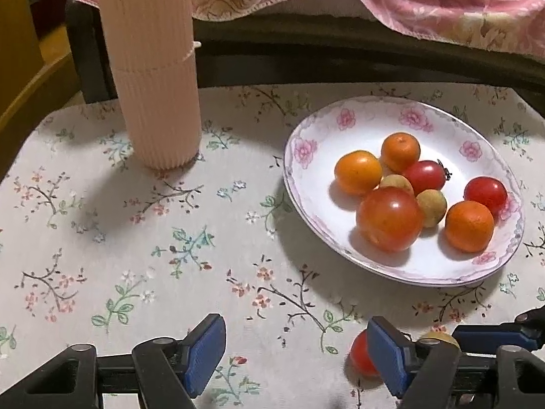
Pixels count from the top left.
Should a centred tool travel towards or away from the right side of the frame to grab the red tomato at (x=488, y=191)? towards
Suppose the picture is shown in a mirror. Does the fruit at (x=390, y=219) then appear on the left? yes
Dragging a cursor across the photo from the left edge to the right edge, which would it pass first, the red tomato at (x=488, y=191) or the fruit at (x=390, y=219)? the fruit
